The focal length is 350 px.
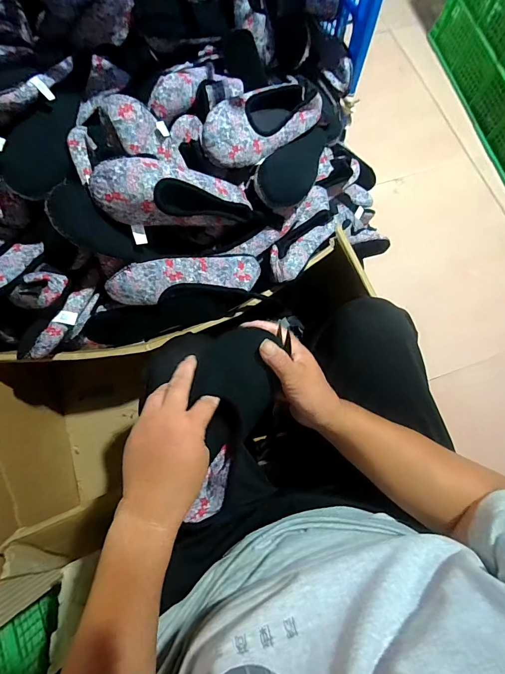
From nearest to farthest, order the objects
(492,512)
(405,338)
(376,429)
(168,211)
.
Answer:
(492,512) → (376,429) → (405,338) → (168,211)

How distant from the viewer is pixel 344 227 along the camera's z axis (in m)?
0.78

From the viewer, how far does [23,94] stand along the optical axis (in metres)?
0.53

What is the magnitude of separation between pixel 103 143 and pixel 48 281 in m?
0.23

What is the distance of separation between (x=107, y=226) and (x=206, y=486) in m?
0.41

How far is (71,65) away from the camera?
63.4cm

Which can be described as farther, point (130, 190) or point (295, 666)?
point (130, 190)

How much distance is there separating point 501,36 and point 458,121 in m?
0.24

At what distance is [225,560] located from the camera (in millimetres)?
399

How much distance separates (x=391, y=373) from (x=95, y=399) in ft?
2.31

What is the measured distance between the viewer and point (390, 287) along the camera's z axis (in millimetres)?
1319

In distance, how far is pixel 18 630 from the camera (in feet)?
2.07

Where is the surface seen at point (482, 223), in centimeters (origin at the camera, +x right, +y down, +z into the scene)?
(72.4, -35.7, 111.0)

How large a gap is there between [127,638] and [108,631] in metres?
0.02

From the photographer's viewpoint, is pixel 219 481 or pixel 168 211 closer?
pixel 219 481

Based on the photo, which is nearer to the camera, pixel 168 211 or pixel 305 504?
pixel 305 504

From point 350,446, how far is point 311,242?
39.9 centimetres

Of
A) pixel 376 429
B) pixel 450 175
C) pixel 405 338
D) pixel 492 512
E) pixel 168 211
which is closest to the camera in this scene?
pixel 492 512

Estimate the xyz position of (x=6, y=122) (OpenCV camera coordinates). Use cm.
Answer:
(-40.4, -35.3, 58.0)

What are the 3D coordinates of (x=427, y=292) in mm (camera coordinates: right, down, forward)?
(619, -156, 1247)

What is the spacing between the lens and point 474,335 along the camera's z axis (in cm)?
114.6

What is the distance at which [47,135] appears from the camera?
571 mm

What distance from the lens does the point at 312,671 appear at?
0.23 meters
